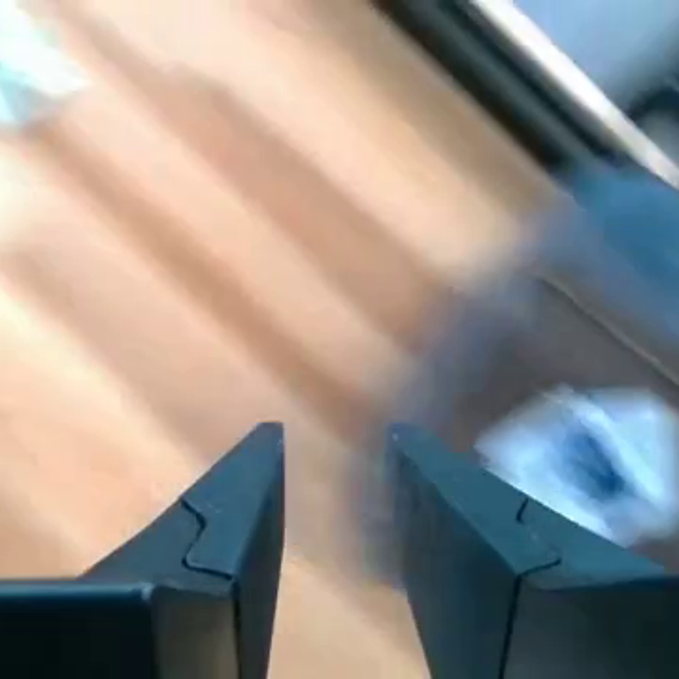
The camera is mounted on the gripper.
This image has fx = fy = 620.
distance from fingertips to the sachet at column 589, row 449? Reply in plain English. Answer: Close to 0.176m.
